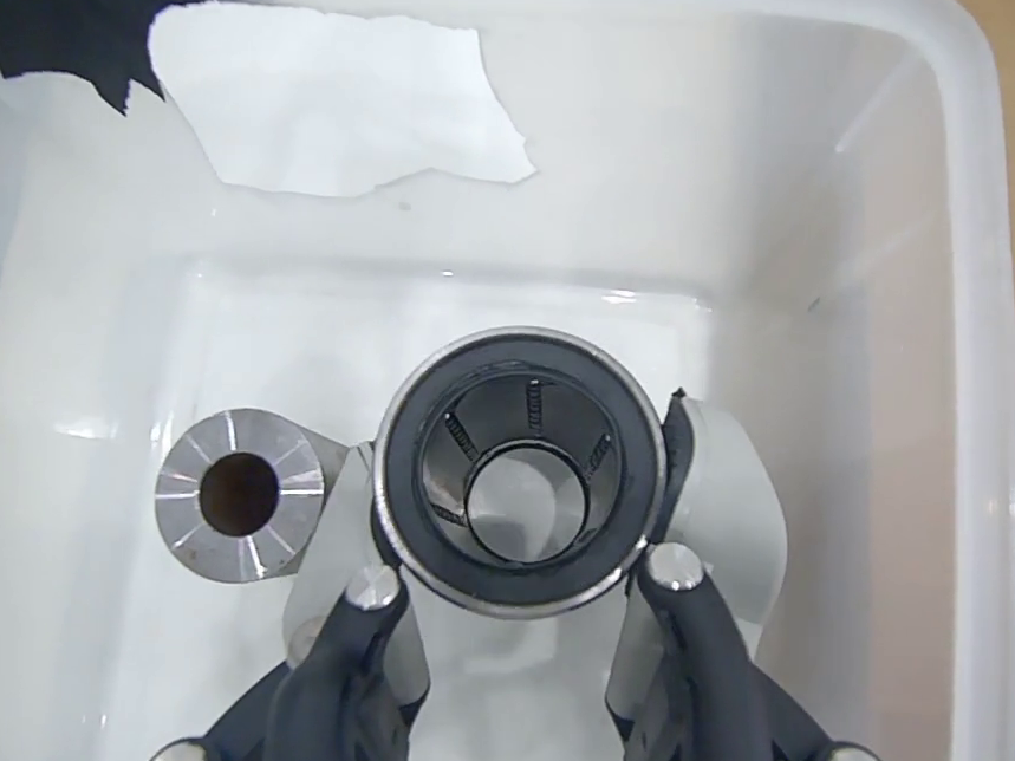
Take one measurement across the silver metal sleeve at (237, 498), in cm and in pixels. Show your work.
True size ≈ 3.8 cm
Edges: (201, 576), (277, 414)
Size in the image = √((277 - 201)² + (576 - 414)²) = 179 px
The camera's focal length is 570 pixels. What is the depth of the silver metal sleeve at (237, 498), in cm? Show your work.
Depth = focal length × true size / size in the image = 570 × 3.8 / 179 = 12.1 cm
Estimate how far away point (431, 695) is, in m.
0.164
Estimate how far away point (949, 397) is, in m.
0.079
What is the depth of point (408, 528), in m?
0.103
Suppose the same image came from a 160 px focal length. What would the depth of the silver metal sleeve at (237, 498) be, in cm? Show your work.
Depth = focal length × true size / size in the image = 160 × 3.8 / 179 = 3.4 cm
